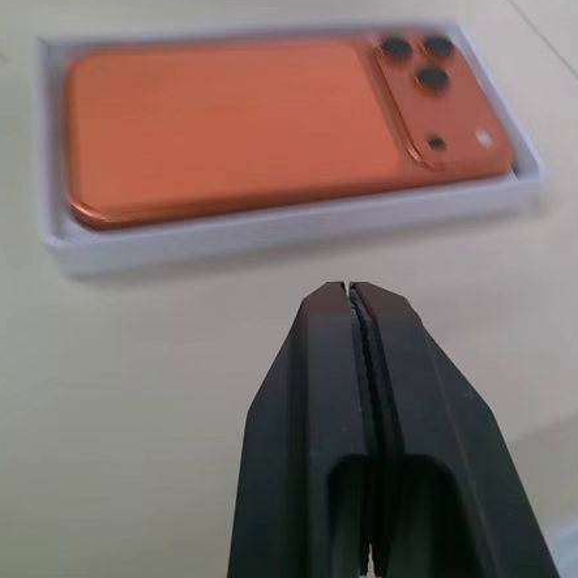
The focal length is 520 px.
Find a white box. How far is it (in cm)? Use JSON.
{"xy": [84, 251], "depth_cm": 16.1}
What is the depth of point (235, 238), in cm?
17.3
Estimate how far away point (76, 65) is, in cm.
18.5
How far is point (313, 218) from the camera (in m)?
0.179
